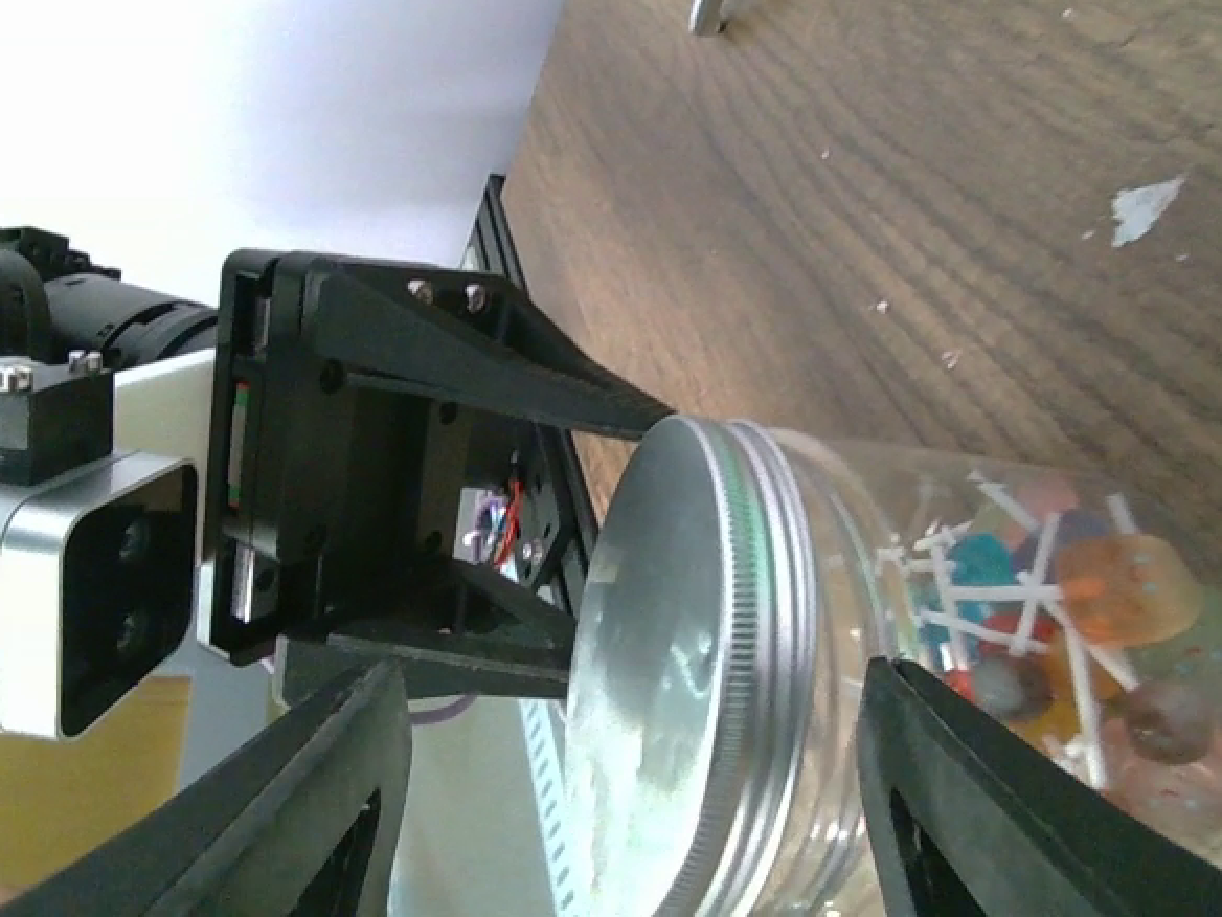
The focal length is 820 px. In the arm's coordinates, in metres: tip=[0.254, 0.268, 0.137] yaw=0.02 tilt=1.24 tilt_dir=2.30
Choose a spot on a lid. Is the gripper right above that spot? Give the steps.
Lid: at (695, 629)
Going straight down, the gripper lands at: (800, 711)
Error right in the picture ≈ -0.011 m
Error up in the picture ≈ 0.011 m
Picture right, in the arm's axes = (cos(yaw), sin(yaw)) = (cos(0.02), sin(0.02)) = (1.000, 0.020)
Picture up, in the arm's axes = (-sin(yaw), cos(yaw)) = (-0.020, 1.000)
Move = error right × picture right + error up × picture up = -0.011 × (1.000, 0.020) + 0.011 × (-0.020, 1.000) = (-0.011, 0.011) m
Target = tip + move = (0.254, 0.268) + (-0.011, 0.011) = (0.243, 0.279) m
Length of the move = √((-0.011)² + 0.011²) = 0.016 m
Lined up (within 0.02 m)? 0.016 < 0.02, so yes
